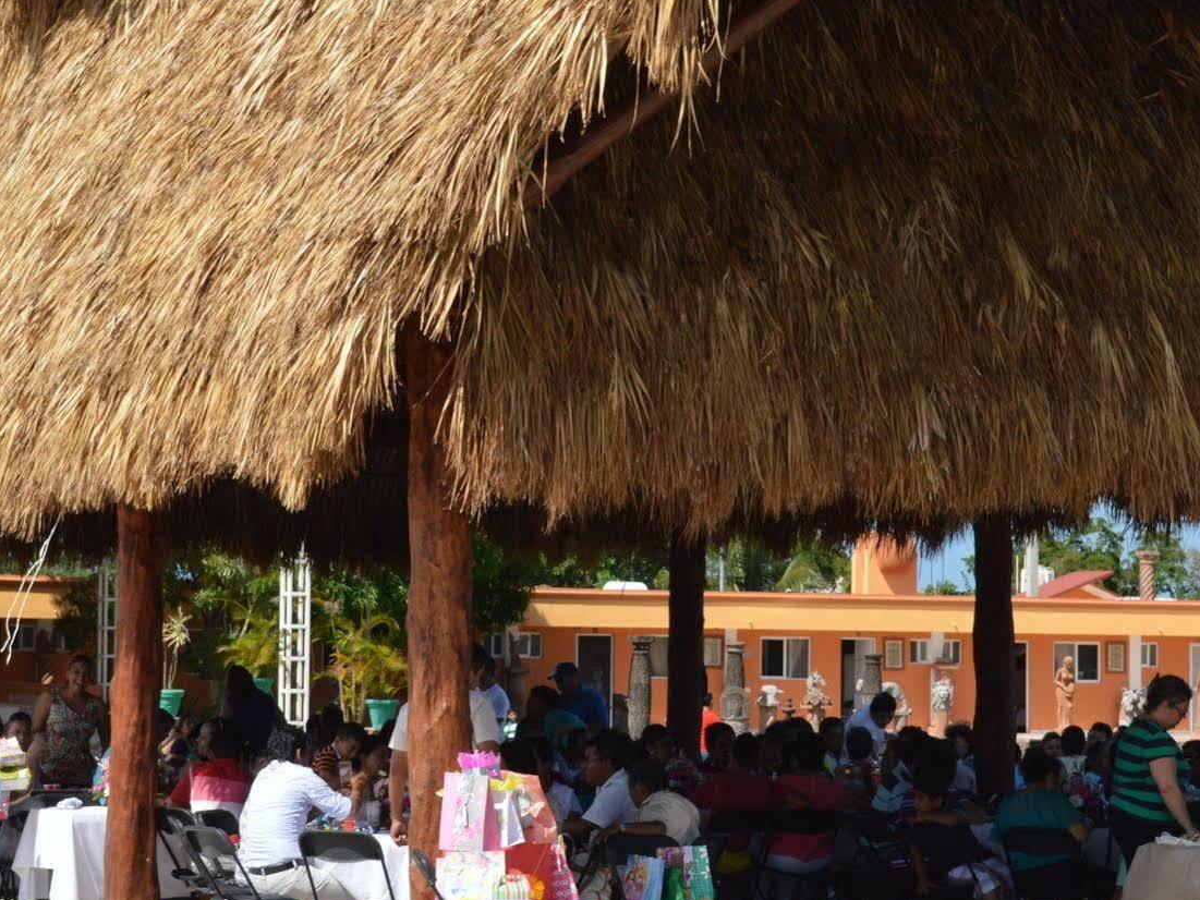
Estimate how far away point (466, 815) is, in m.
9.70
